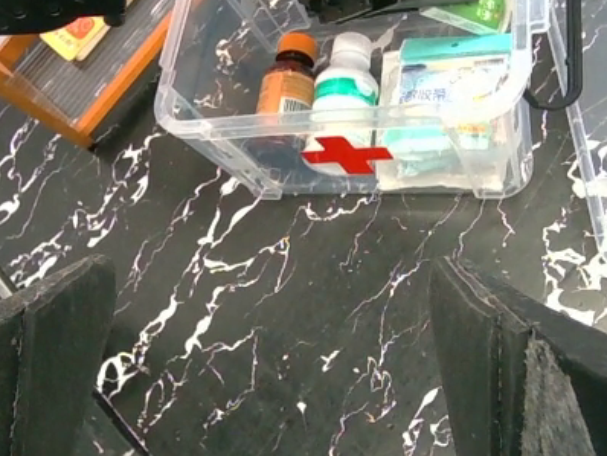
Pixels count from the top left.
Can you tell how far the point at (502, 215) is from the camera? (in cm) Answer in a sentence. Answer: The distance from the camera to the point at (502, 215) is 38.1 cm.
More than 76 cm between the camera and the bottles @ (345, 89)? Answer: no
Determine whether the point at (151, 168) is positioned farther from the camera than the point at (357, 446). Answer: yes
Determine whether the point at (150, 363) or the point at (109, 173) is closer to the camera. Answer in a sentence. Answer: Of the point at (150, 363) and the point at (109, 173), the shallower in depth is the point at (150, 363).
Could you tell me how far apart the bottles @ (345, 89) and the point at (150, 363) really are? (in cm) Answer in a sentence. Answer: The distance of the bottles @ (345, 89) from the point at (150, 363) is about 24.3 cm.
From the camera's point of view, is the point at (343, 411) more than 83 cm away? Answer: no
